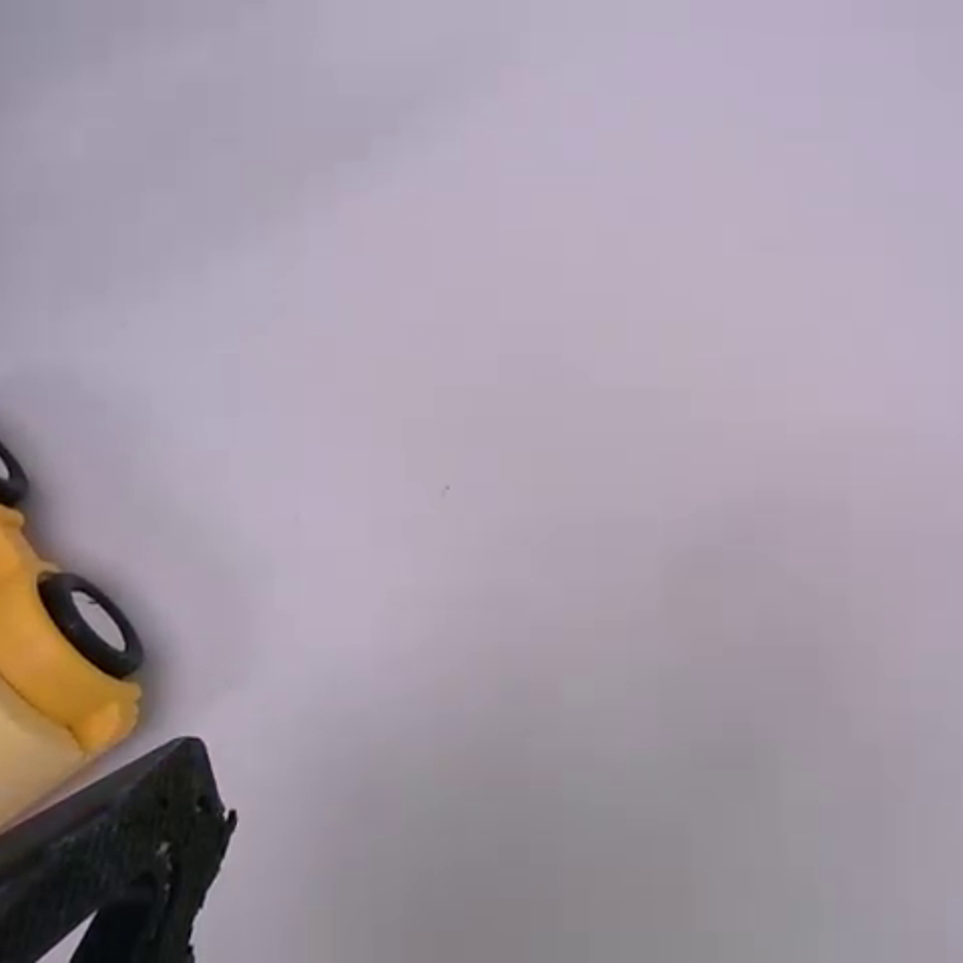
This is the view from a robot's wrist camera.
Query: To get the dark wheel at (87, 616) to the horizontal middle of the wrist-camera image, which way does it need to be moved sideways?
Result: right
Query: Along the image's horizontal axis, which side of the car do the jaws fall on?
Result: right
